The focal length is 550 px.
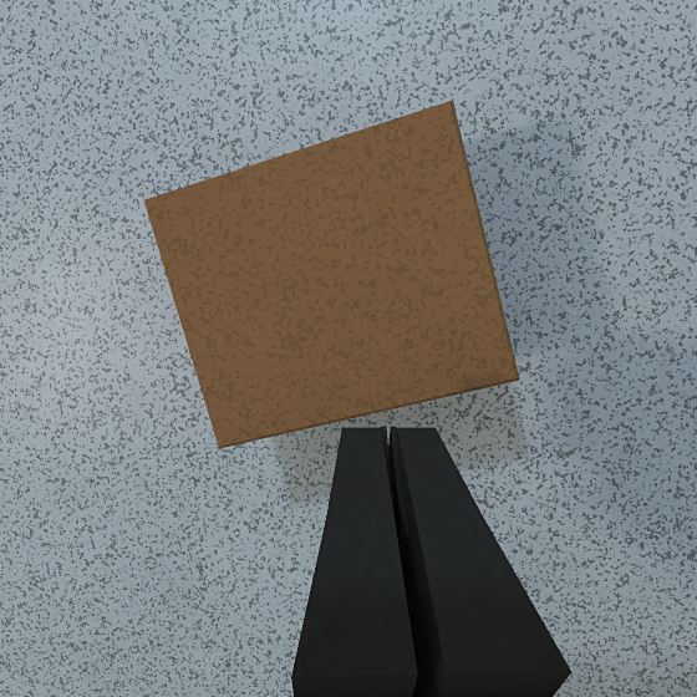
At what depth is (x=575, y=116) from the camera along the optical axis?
0.153 m

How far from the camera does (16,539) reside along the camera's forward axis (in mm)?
200

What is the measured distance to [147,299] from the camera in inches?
7.05

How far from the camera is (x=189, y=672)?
19.7 centimetres

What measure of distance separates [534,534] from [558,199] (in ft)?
0.331

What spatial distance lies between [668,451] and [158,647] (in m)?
0.182

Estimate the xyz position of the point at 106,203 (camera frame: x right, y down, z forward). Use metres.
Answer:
(-0.077, -0.046, 0.176)

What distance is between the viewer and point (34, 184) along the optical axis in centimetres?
17.9

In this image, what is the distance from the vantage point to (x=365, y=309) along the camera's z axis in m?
0.124

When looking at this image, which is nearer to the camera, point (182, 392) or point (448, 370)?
point (448, 370)

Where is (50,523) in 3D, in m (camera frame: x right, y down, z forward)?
(-0.106, 0.062, 0.197)

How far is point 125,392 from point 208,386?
67 mm

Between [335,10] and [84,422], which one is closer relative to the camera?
[335,10]

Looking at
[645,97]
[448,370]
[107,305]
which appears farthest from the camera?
[107,305]

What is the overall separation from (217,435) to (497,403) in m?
0.084

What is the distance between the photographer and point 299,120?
0.164 metres

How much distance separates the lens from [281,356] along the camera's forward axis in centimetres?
12.8
